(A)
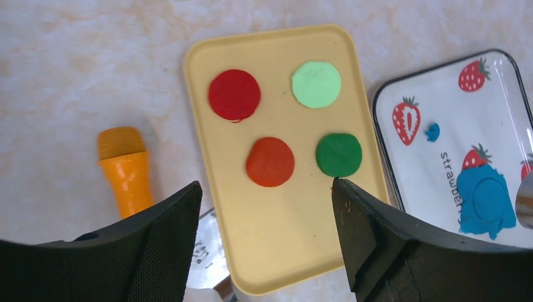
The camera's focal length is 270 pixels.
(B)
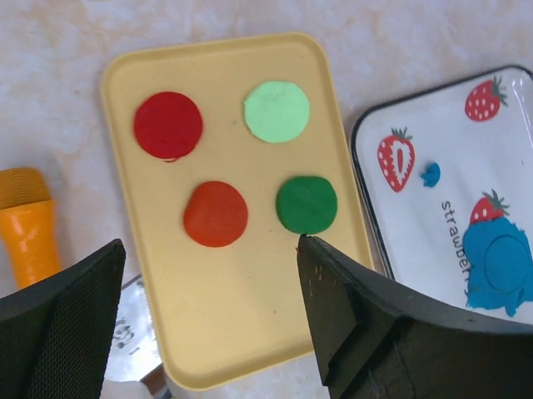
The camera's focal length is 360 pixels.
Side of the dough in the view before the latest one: right.
